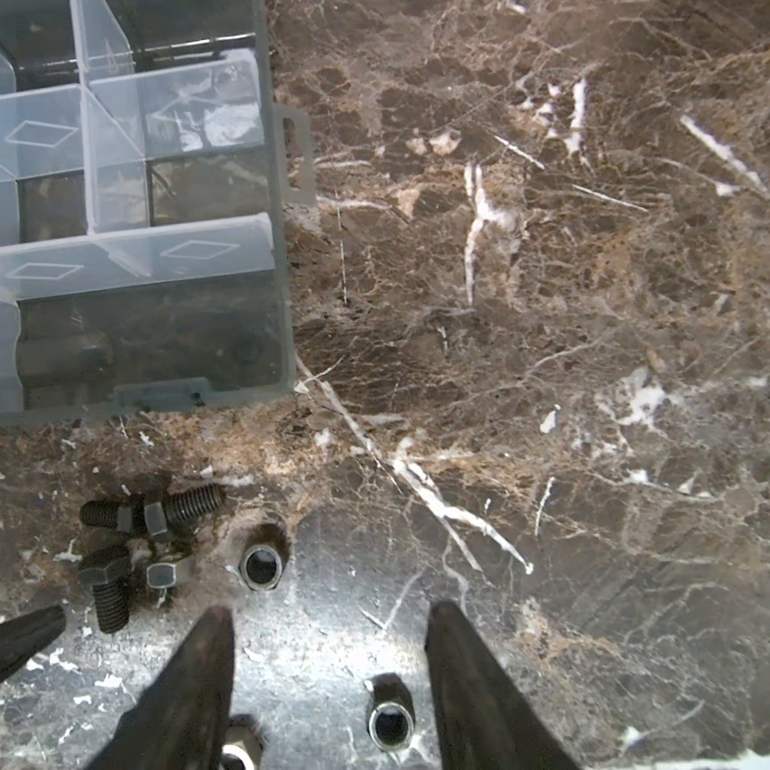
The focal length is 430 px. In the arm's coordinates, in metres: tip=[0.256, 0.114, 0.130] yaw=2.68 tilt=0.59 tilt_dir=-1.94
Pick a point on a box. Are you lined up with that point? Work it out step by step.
Box: pixel (280, 267)
Going straight down, the gripper lands at: (347, 524)
Gap right in the image ≈ -0.028 m
Gap up in the image ≈ 0.105 m
Image right, in the arm's axes = (cos(yaw), sin(yaw)) = (cos(2.68), sin(2.68)) = (-0.895, 0.445)
Image up, in the arm's axes = (-sin(yaw), cos(yaw)) = (-0.445, -0.895)
Move = gap right × image right + gap up × image up = -0.028 × (-0.895, 0.445) + 0.105 × (-0.445, -0.895) = (-0.022, -0.106) m
New position = tip + move = (0.256, 0.114) + (-0.022, -0.106) = (0.234, 0.008) m
Length of the move = √((-0.022)² + (-0.106)²) = 0.108 m
Lined up (within 0.02 m)? 0.108 ≥ 0.02, so no
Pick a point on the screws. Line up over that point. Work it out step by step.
Screws: pixel (157, 515)
Going straight down, the gripper lands at: (347, 524)
Gap right in the image ≈ -0.087 m
Gap up in the image ≈ 0.006 m
Image right, in the arm's axes = (cos(yaw), sin(yaw)) = (cos(2.68), sin(2.68)) = (-0.895, 0.445)
Image up, in the arm's axes = (-sin(yaw), cos(yaw)) = (-0.445, -0.895)
Move = gap right × image right + gap up × image up = -0.087 × (-0.895, 0.445) + 0.006 × (-0.445, -0.895) = (0.075, -0.044) m
New position = tip + move = (0.256, 0.114) + (0.075, -0.044) = (0.331, 0.070) m
Length of the move = √(0.075² + (-0.044)²) = 0.087 m
Lined up already (within 0.02 m)? 0.087 ≥ 0.02, so no
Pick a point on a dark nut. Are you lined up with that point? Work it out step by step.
Dark nut: pixel (389, 724)
Going straight down, the gripper lands at: (347, 524)
Gap right in the image ≈ 0.020 m
Gap up in the image ≈ -0.083 m
Image right, in the arm's axes = (cos(yaw), sin(yaw)) = (cos(2.68), sin(2.68)) = (-0.895, 0.445)
Image up, in the arm's axes = (-sin(yaw), cos(yaw)) = (-0.445, -0.895)
Move = gap right × image right + gap up × image up = 0.020 × (-0.895, 0.445) + (-0.083) × (-0.445, -0.895) = (0.019, 0.083) m
New position = tip + move = (0.256, 0.114) + (0.019, 0.083) = (0.275, 0.197) m
Length of the move = √(0.019² + 0.083²) = 0.085 m
Lined up (within 0.02 m)? 0.085 ≥ 0.02, so no
